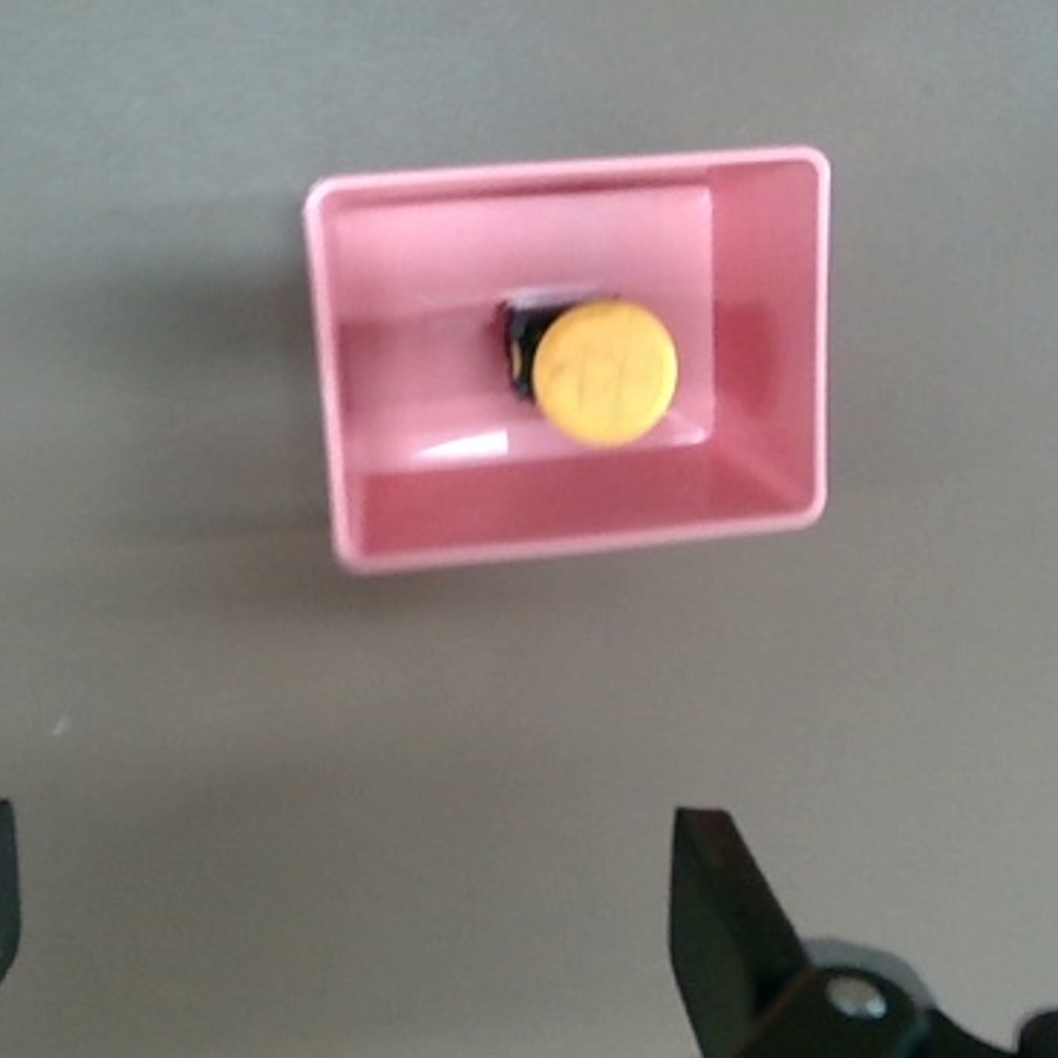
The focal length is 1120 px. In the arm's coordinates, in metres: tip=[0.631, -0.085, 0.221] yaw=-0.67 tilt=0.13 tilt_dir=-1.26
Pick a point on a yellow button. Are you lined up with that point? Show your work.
Yellow button: at (603, 376)
Where the gripper would land: (320, 487)
Offset right in the picture ≈ 0.075 m
Offset up in the picture ≈ 0.048 m
Picture right, in the arm's axes = (cos(yaw), sin(yaw)) = (cos(-0.67), sin(-0.67)) = (0.784, -0.621)
Picture up, in the arm's axes = (-sin(yaw), cos(yaw)) = (0.621, 0.784)
Move = offset right × picture right + offset up × picture up = 0.075 × (0.784, -0.621) + 0.048 × (0.621, 0.784) = (0.089, -0.009) m
Target = tip + move = (0.631, -0.085) + (0.089, -0.009) = (0.720, -0.094) m
Distance to move = √(0.089² + (-0.009)²) = 0.089 m
Lined up (within 0.02 m)? 0.089 ≥ 0.02, so no
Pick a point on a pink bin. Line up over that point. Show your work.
Pink bin: at (451, 468)
Where the gripper would land: (320, 487)
Offset right in the picture ≈ 0.045 m
Offset up in the picture ≈ 0.005 m
Picture right, in the arm's axes = (cos(yaw), sin(yaw)) = (cos(-0.67), sin(-0.67)) = (0.784, -0.621)
Picture up, in the arm's axes = (-sin(yaw), cos(yaw)) = (0.621, 0.784)
Move = offset right × picture right + offset up × picture up = 0.045 × (0.784, -0.621) + 0.005 × (0.621, 0.784) = (0.038, -0.024) m
Target = tip + move = (0.631, -0.085) + (0.038, -0.024) = (0.669, -0.109) m
Distance to move = √(0.038² + (-0.024)²) = 0.045 m
Lined up before the move (within 0.02 m)? 0.045 ≥ 0.02, so no
